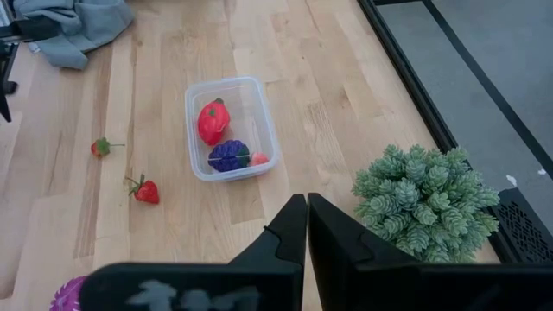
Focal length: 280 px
Operator: Is it untrue that the red fruit at (213, 119) is not right of the pink ball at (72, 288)?
Robot: yes
Operator: Which way should I slide the crop box to centre the pink ball, right or left?
Robot: left
